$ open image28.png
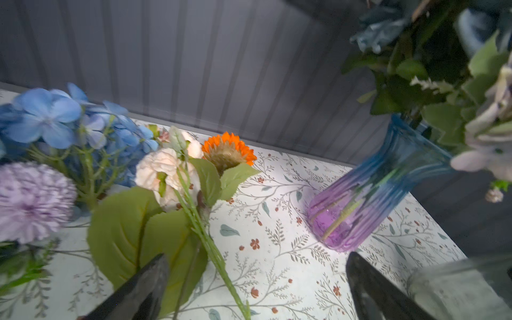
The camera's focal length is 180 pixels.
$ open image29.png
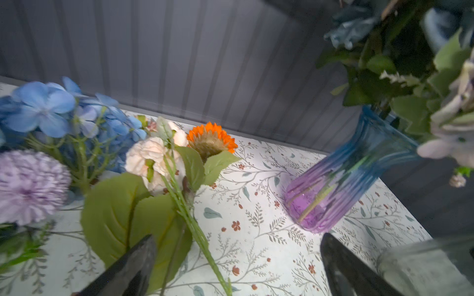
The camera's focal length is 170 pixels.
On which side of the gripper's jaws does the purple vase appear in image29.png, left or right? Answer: Right.
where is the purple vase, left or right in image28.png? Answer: Right.
